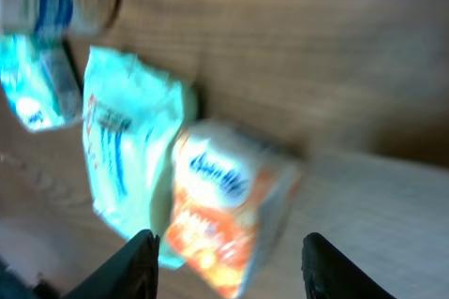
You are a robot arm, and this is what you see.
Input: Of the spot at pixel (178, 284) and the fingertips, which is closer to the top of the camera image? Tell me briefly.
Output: The fingertips are nearer the top of the camera image than the spot at pixel (178, 284).
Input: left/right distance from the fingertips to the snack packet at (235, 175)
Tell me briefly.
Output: For the snack packet at (235, 175): 0.1 centimetres to the left.
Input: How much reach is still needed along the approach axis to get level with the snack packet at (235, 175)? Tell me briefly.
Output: The snack packet at (235, 175) is 3.0 centimetres ahead.
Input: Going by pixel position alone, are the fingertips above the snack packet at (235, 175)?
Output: No.
